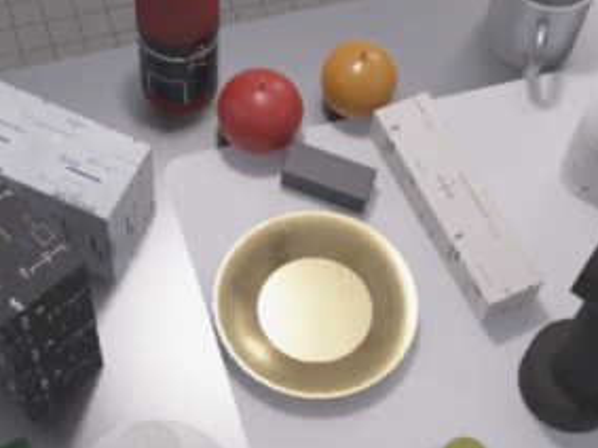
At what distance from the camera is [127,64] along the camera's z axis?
106.5 cm

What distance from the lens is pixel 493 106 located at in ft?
3.506

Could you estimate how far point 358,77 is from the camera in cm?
100.7

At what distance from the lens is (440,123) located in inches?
39.90

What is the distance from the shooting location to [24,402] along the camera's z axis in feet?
2.898

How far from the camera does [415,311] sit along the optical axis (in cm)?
95.6
